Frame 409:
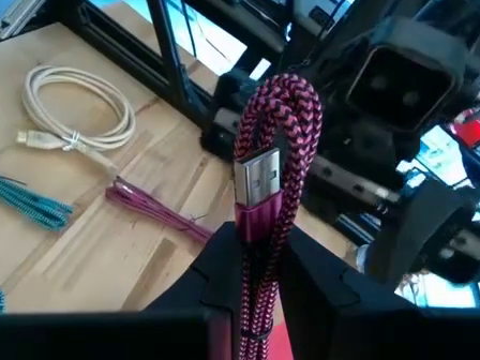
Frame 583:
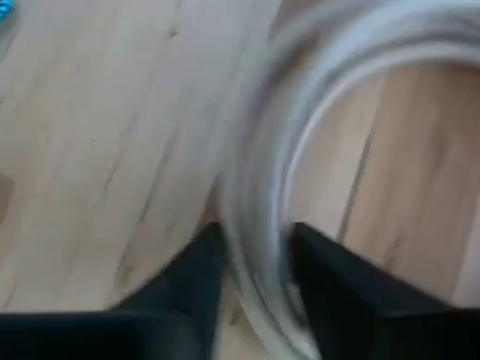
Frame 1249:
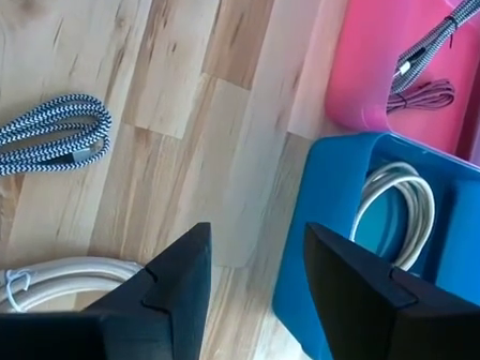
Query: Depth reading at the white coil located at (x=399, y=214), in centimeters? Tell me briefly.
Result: Approximately 39.5 cm.
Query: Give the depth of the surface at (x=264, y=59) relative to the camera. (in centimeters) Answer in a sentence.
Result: I'd say 26.7 cm.
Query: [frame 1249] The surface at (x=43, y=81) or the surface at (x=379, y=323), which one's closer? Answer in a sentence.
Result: The surface at (x=379, y=323) is the nearer one.
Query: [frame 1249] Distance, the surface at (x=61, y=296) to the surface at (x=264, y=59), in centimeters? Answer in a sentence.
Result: They're about 21.8 cm apart.
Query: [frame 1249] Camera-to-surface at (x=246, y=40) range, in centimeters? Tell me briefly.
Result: 25.6 cm from the camera.
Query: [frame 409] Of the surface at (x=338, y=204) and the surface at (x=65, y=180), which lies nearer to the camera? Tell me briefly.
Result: The surface at (x=338, y=204).
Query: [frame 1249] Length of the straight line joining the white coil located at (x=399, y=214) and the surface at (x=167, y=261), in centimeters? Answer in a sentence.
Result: The distance is about 37.4 cm.
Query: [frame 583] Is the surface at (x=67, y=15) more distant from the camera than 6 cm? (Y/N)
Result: Y
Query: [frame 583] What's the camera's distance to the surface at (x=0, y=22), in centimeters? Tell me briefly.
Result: Looks like 10.2 cm.
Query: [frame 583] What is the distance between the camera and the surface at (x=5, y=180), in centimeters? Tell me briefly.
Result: 10.0 cm, roughly.
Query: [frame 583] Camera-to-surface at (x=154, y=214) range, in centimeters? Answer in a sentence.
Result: Its depth is about 10.4 cm.
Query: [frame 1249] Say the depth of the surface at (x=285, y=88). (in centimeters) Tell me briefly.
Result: Roughly 28.3 cm from the viewpoint.
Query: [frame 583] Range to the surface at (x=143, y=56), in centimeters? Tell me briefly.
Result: 10.7 cm from the camera.
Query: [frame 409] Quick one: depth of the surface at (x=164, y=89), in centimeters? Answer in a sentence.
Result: It's roughly 55.5 cm from the lens.
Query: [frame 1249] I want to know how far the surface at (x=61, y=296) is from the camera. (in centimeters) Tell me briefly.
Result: Roughly 21.5 cm from the viewpoint.
